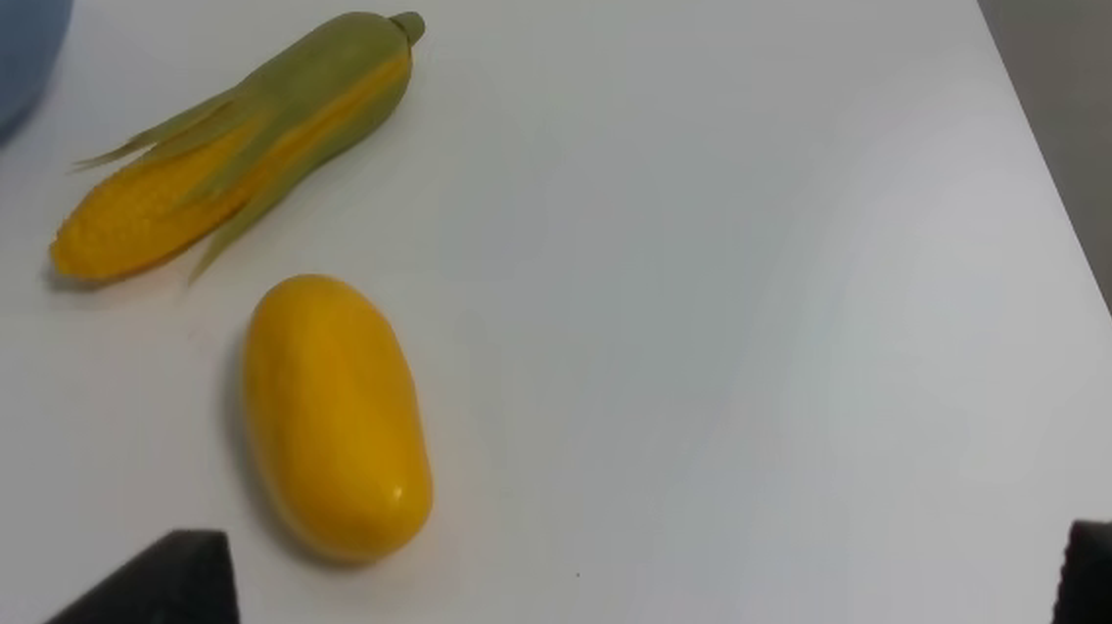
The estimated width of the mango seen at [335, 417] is 5.9cm.
